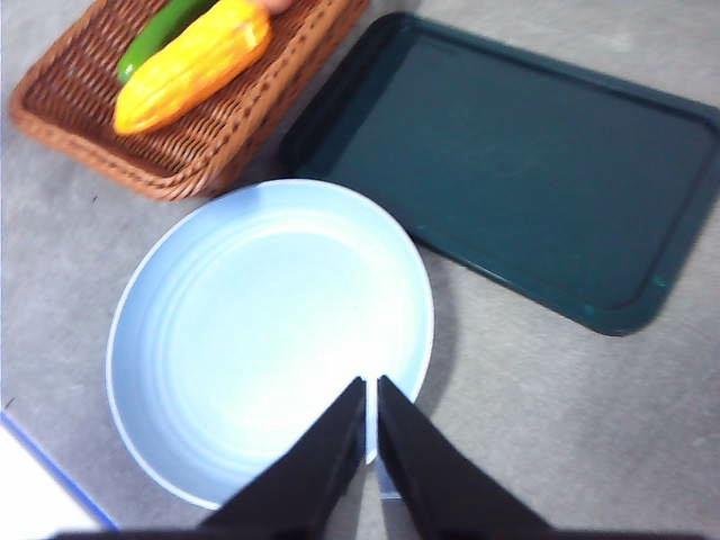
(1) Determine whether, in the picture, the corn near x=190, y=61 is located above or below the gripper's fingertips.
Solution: above
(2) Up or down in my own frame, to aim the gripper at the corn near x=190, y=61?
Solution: up
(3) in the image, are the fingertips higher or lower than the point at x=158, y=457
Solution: higher
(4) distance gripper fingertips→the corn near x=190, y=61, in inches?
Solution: 12.7
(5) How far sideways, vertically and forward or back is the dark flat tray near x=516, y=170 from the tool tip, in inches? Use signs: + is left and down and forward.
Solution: -3.7, -0.5, 8.9
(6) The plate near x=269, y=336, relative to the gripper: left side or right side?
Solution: left
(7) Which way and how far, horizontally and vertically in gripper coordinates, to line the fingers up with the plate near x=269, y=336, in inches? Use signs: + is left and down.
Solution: 2.5, 3.3
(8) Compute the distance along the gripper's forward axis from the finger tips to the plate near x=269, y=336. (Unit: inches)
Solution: 7.0
